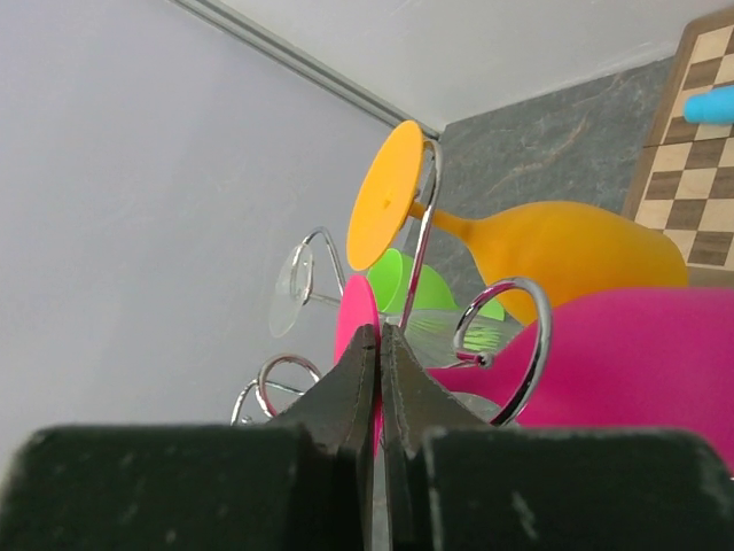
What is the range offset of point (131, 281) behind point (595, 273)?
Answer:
21.8 inches.
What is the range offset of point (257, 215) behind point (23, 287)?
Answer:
5.5 inches.
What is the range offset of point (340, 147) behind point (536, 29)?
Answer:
12.9 inches.
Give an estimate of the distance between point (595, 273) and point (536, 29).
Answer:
18.9 inches.
